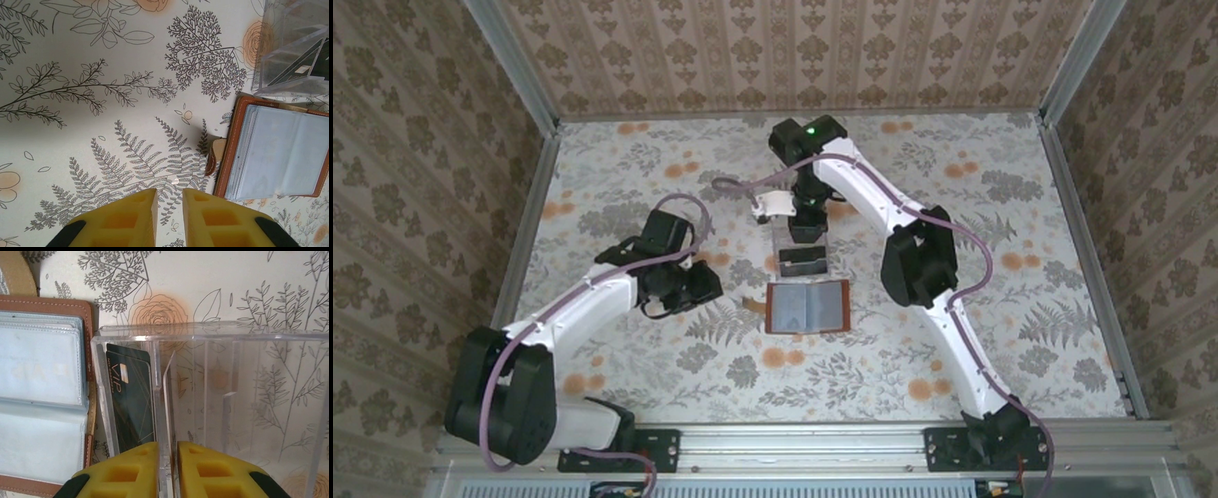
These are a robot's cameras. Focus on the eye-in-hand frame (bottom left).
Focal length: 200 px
Is the gap between the camera and the card holder near (41,400) smaller than 70 mm? Return a boolean.

false

Is the gap between the camera and point (59,466) smaller than 300 mm? Return a boolean.

true

Is the gap between the camera and point (192,463) smaller than 200 mm? Return a boolean.

true

Is the gap between the camera and point (72,441) smaller than 300 mm? Return a boolean.

true

Is the gap between the camera and point (205,353) smaller than 200 mm? Return a boolean.

true

